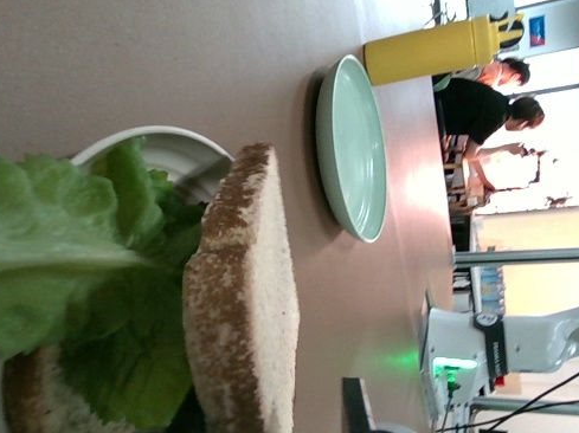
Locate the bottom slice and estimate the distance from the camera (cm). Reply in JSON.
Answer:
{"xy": [38, 408], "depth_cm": 14.9}

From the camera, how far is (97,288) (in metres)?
0.149

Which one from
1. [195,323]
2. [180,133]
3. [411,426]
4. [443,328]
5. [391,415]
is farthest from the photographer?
[443,328]

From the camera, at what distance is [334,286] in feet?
1.520

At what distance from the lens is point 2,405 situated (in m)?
0.147

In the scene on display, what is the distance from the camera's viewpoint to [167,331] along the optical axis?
17.8 cm

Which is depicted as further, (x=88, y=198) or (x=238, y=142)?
(x=238, y=142)

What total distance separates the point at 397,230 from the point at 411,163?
9.86 inches

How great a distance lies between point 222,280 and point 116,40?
0.159 metres

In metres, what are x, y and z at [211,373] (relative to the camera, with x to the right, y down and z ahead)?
(-0.019, 0.039, 0.114)

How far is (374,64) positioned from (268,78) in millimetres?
337

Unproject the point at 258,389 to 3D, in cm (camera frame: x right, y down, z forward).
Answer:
(-0.8, 4.5, 11.7)

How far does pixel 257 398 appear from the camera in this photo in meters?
0.117

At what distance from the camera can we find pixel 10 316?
127 millimetres

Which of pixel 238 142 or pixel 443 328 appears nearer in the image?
pixel 238 142

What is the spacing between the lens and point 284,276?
18.2 centimetres

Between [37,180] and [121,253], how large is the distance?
0.111 ft

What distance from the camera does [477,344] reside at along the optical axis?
84.6 cm
